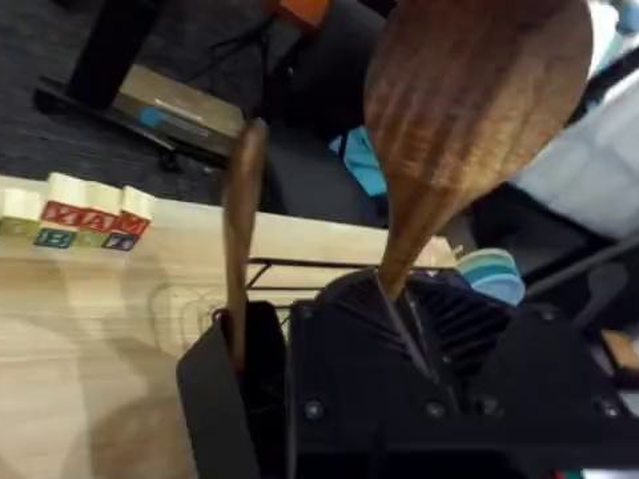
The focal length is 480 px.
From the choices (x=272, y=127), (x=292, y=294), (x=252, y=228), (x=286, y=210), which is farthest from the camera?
(x=272, y=127)

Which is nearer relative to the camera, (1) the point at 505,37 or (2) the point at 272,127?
(1) the point at 505,37

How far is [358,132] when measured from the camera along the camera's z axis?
7.448 ft

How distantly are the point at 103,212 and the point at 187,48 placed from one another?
214.3cm

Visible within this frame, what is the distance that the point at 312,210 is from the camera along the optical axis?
1.473 metres

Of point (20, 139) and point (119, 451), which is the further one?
point (20, 139)

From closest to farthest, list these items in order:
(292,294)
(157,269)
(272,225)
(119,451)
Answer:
(119,451) < (157,269) < (292,294) < (272,225)

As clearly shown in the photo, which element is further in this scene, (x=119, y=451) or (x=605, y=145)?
(x=605, y=145)

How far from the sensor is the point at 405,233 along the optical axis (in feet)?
0.571

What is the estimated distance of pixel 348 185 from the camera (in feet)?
5.608

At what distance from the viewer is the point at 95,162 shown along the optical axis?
1605mm

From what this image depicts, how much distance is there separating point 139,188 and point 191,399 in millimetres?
1442

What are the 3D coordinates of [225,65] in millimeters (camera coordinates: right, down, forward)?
(-475, -876, 2422)

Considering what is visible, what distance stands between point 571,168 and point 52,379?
1958 mm

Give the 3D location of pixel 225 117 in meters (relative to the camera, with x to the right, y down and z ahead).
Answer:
(-0.397, -0.513, 2.019)

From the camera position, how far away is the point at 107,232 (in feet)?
1.426

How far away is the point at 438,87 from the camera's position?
15.2 cm

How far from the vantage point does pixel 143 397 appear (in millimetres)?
402

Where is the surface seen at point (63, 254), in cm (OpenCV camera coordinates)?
(-23.3, 1.4, 42.3)

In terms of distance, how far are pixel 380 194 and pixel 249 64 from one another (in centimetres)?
111.5

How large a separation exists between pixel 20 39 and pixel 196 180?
0.796 m

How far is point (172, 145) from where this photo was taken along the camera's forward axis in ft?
5.950

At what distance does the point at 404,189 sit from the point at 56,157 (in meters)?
1.627
